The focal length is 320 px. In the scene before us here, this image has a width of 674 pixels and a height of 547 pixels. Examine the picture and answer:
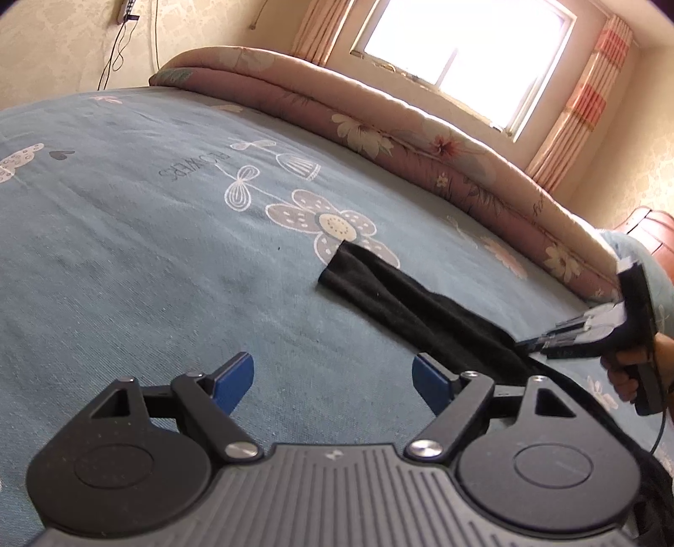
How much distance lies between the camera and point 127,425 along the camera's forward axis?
6.1 cm

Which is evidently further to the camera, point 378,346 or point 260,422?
point 378,346

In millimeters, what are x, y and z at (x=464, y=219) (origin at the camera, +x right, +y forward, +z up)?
(331, 738, 163)

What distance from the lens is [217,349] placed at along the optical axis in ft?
0.62

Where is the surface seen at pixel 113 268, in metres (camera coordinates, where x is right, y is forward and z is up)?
(-0.165, 0.195, 0.012)

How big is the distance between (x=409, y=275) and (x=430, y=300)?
5.1 cm

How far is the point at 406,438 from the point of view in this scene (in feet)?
0.64

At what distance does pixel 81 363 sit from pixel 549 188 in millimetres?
2587

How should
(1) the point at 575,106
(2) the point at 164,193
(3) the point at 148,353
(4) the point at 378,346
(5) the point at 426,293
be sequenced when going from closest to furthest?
1. (3) the point at 148,353
2. (4) the point at 378,346
3. (2) the point at 164,193
4. (5) the point at 426,293
5. (1) the point at 575,106

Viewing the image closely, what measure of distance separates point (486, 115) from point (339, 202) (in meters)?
2.25

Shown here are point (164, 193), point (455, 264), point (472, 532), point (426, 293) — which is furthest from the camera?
point (455, 264)

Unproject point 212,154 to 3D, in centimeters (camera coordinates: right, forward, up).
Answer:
(-17.9, 41.6, 19.3)

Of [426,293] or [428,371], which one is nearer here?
[428,371]

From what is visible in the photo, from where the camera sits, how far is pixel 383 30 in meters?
1.78

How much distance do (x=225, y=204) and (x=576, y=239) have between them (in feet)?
3.21

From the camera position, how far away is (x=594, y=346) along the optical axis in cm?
22.1

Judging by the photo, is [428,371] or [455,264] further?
[455,264]

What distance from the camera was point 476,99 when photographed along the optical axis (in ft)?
6.32

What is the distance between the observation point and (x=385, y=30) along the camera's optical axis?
1.78 m

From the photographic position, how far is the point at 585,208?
5.562ft

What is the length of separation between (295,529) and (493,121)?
103.54 inches

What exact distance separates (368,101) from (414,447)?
874 mm

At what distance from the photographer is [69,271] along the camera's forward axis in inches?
6.77
